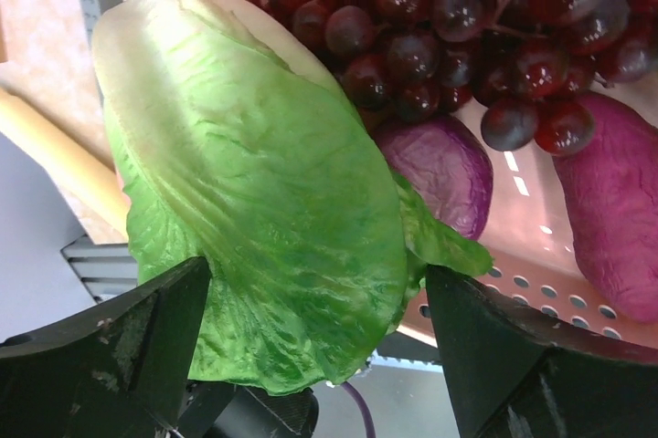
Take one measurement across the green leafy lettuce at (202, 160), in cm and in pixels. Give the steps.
Physical span ≈ 14.6 cm
Edge pixels: (93, 36), (370, 351)
Apparent span = √((370 - 93)² + (351 - 36)²) = 419 px
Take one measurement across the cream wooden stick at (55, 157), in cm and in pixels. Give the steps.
Physical span ≈ 3.4 cm
Edge pixels: (46, 170), (71, 138)
Apparent span = √((71 - 46)² + (170 - 138)²) = 41 px
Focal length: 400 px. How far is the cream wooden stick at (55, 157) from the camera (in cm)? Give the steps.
Depth = focal length × physical span / apparent span = 400 × 3.4 / 41 = 33.2 cm
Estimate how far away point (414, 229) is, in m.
0.133
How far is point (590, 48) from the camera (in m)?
0.131
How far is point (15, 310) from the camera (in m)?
0.413
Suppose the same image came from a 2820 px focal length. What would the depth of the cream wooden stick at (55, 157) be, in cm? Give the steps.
Depth = focal length × physical span / apparent span = 2820 × 3.4 / 41 = 233.9 cm
